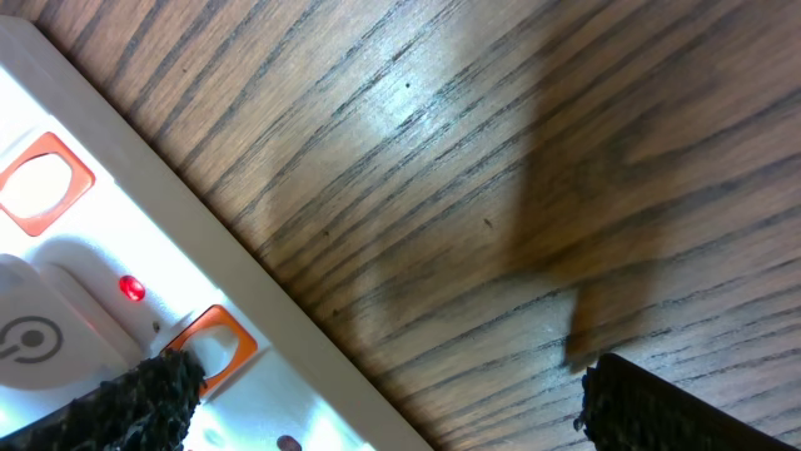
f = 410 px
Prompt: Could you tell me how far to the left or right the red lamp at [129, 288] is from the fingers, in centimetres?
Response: left: 6.3

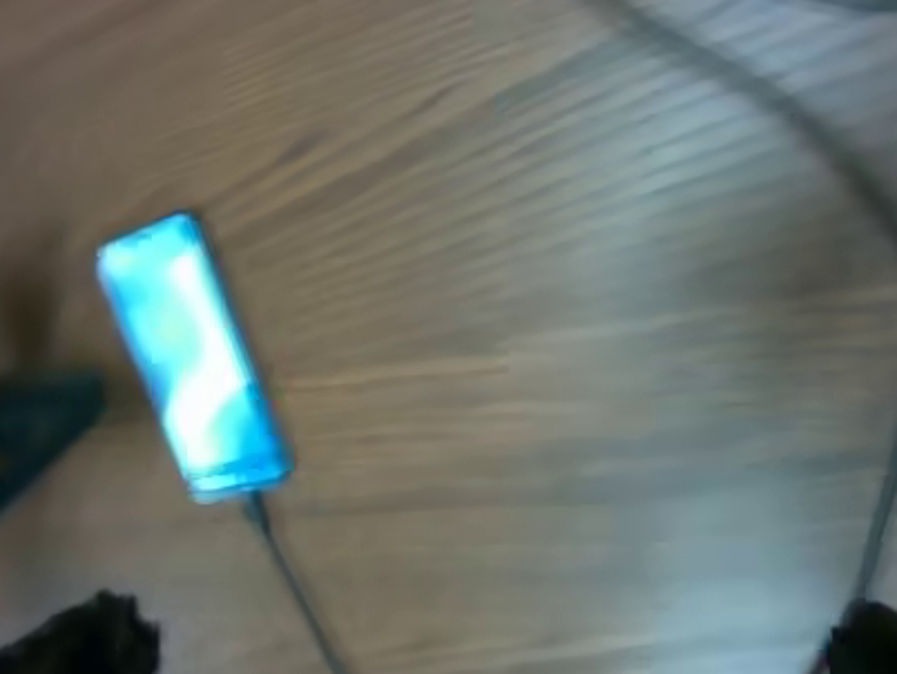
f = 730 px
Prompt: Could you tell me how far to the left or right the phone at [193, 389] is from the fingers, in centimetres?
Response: left: 18.1

